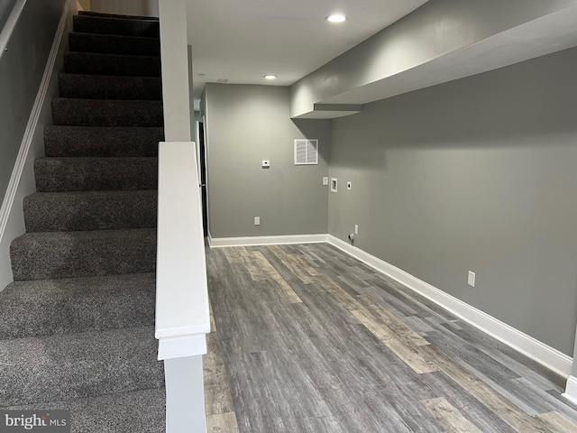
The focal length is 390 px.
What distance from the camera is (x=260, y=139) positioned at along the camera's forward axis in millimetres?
5938

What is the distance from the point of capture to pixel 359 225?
534 cm

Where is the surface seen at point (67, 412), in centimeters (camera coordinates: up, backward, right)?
(-73, -144, -82)

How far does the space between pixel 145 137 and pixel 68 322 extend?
1.36 meters

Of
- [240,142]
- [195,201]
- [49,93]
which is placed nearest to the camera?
[195,201]

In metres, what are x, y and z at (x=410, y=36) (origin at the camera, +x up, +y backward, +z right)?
(1.31, -2.82, 0.89)

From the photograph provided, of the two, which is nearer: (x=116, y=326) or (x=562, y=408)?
(x=116, y=326)

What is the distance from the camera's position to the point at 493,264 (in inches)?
122

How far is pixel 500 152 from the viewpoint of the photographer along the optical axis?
2988 millimetres

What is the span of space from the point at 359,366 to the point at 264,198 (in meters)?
3.76

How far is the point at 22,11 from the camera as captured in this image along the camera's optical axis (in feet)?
7.20

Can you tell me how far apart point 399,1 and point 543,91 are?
1.14 meters

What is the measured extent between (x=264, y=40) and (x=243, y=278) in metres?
2.55

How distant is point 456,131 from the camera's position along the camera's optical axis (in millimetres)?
3416

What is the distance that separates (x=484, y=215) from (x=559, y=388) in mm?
1316

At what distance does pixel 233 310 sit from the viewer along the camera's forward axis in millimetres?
3605

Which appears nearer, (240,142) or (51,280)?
(51,280)

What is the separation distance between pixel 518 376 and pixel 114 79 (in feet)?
11.6

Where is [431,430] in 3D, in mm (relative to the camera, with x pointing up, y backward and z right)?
(-1125, -2037, 751)

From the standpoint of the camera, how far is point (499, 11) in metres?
2.05

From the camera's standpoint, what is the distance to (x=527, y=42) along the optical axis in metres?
2.28

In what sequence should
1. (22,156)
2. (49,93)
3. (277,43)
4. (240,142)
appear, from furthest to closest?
(240,142) > (277,43) > (49,93) > (22,156)

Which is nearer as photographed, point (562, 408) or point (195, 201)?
point (195, 201)
